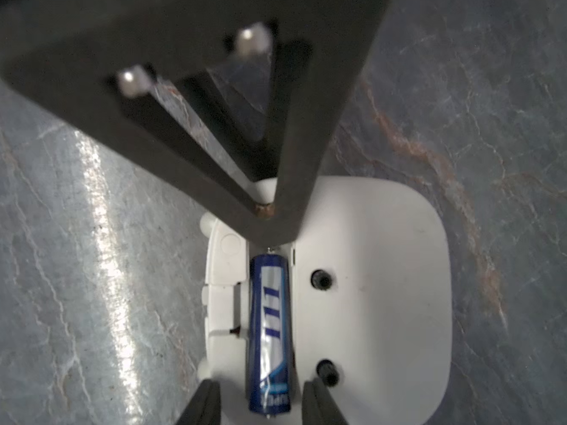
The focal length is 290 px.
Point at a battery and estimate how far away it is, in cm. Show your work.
Position in the image: (269, 325)
Edges: (249, 334), (290, 334)
Size in pixels = 290 - 249 = 41 px
True size ≈ 1.4 cm
Depth = focal length * true size / size in pixels = 290 * 1.4 / 41 = 9.9 cm
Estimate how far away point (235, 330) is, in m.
0.10
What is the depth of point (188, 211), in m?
0.14
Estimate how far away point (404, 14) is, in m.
0.15
